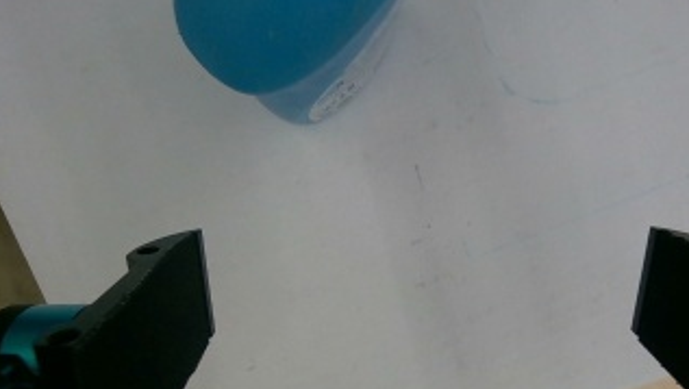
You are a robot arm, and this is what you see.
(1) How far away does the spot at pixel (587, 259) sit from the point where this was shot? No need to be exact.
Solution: 11 inches
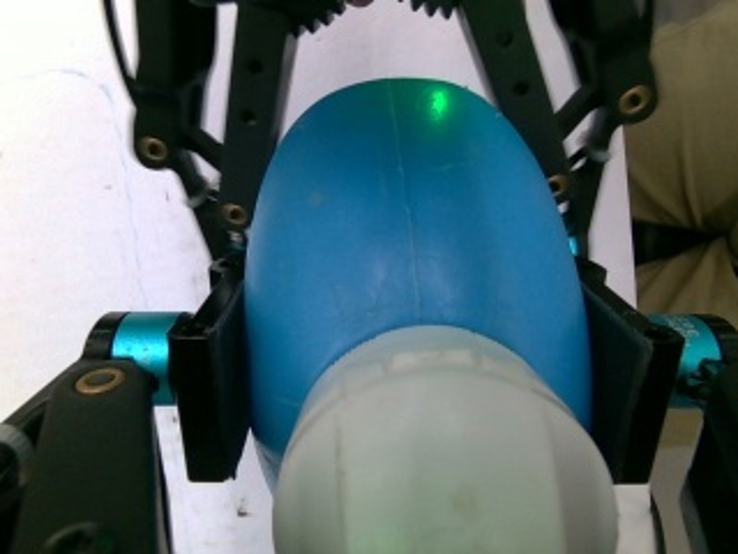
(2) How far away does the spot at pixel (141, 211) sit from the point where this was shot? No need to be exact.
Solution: 12 inches
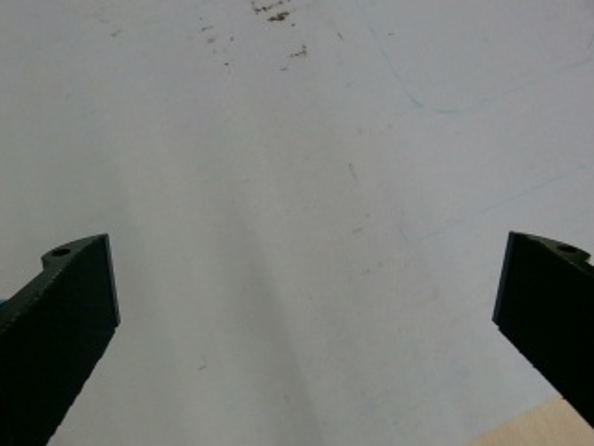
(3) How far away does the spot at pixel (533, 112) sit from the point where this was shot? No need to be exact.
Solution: 12 inches
